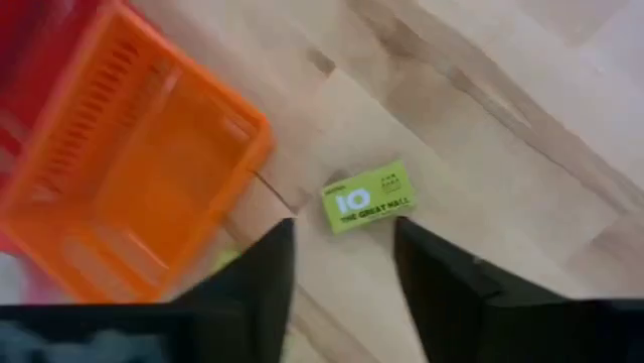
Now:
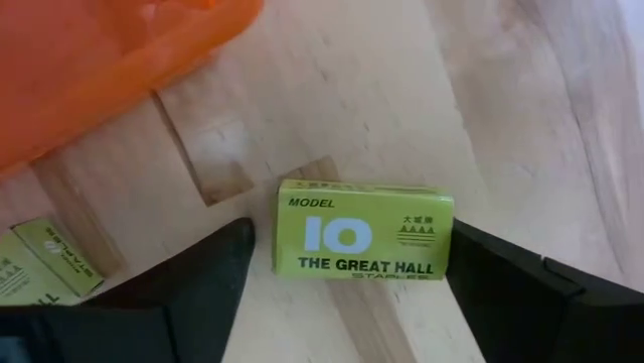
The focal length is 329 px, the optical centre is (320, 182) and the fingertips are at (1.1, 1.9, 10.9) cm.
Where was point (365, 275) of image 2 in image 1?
[376, 215]
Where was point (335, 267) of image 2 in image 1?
[359, 217]
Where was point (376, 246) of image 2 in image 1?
[374, 198]
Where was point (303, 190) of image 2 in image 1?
[330, 186]
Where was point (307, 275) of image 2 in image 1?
[348, 226]
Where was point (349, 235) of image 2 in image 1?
[358, 198]
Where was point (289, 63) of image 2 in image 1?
[304, 134]
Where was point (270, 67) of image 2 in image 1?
[297, 140]
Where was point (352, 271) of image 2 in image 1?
[368, 216]
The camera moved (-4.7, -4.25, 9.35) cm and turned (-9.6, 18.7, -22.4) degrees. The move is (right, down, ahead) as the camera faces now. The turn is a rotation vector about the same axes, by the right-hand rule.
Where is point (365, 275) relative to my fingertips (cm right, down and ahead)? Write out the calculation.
Same point in image 1: (376, 215)
Lens distortion: small
Without the rotation = (376, 215) rotated by (9.6, -18.7, 22.4) degrees = (264, 158)
Parallax in y = 158 - 275 = -117 px
Pixels from centre = 158 - 182 = -24 px
Depth = (focal length * move down - pixels from centre * move ahead) / parallax = (329 * (-4.25) - (-24) * 9.35) / (-117) = (-1398.25 - (-224.4)) / (-117) = -1173.85 / (-117) = 10.0 cm
Right of the camera = (x - centre x) * depth / focal length = (365 - 320) * 10.0 / 329 = 1.4 cm
Down from the camera = (y - centre y) * depth / focal length = (275 - 182) * 10.0 / 329 = 2.8 cm
Offset = (right, down, depth) - fingertips = (1.4, 2.8, 10.0) - (1.1, 1.9, 10.9) = (0.3, 0.9, -0.9) cm
Between the fingers? yes
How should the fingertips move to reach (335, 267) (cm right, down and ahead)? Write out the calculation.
Same point in image 1: (359, 217)
Lens distortion: small
Without the rotation = (359, 217) rotated by (9.6, -18.7, 22.4) degrees = (247, 154)
Parallax in y = 154 - 267 = -113 px
Pixels from centre = 154 - 182 = -28 px
Depth = (focal length * move down - pixels from centre * move ahead) / parallax = (329 * (-4.25) - (-28) * 9.35) / (-113) = (-1398.25 - (-261.8)) / (-113) = -1136.45 / (-113) = 10.1 cm
Right of the camera = (x - centre x) * depth / focal length = (335 - 320) * 10.1 / 329 = 0.5 cm
Down from the camera = (y - centre y) * depth / focal length = (267 - 182) * 10.1 / 329 = 2.6 cm
Offset = (right, down, depth) - fingertips = (0.5, 2.6, 10.1) - (1.1, 1.9, 10.9) = (-0.6, 0.7, -0.8) cm
Between the fingers? yes
